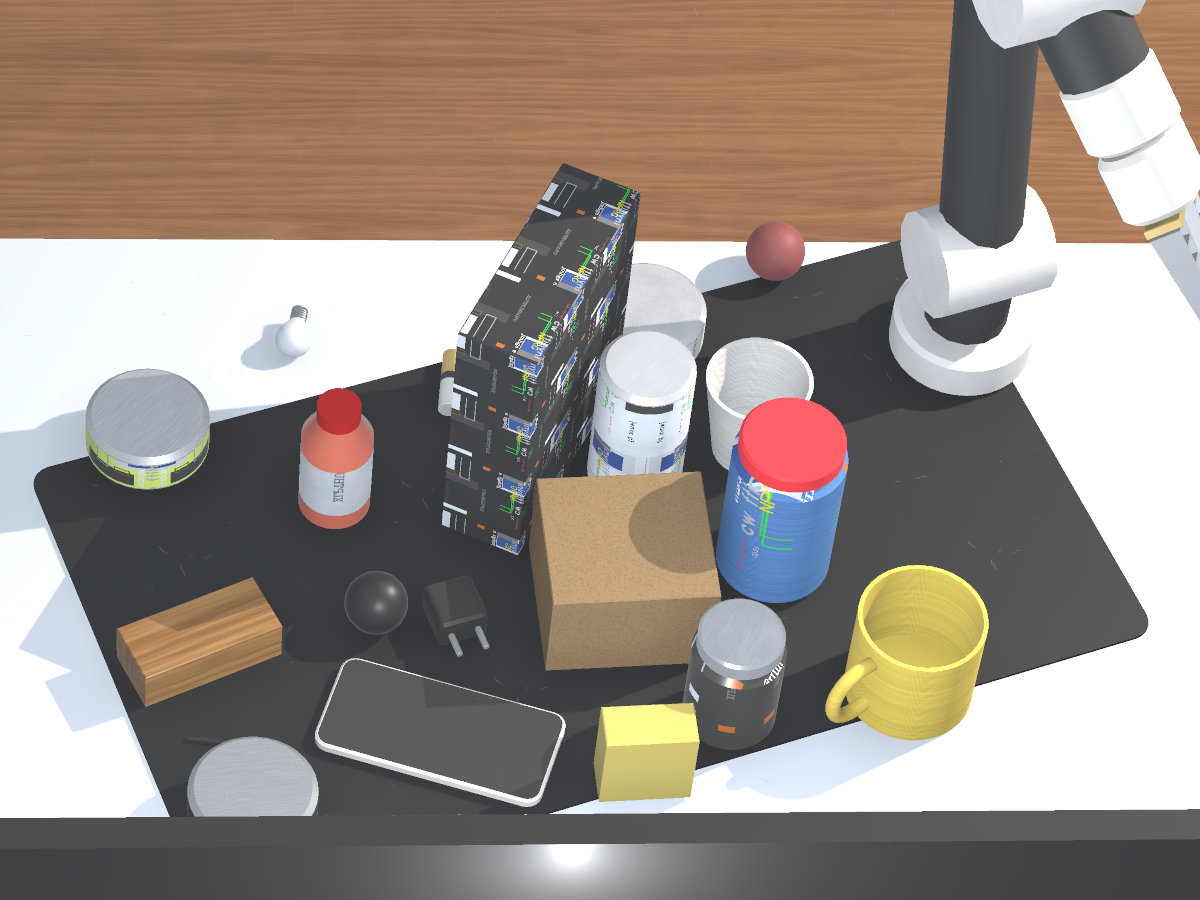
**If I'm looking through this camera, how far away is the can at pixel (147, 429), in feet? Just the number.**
10.6

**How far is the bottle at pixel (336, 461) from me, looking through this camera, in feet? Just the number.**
10.4

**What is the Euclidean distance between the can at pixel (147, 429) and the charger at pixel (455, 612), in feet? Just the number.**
0.8

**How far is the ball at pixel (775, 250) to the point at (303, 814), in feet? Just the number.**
1.9

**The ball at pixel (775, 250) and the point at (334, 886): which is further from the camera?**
ball at pixel (775, 250)

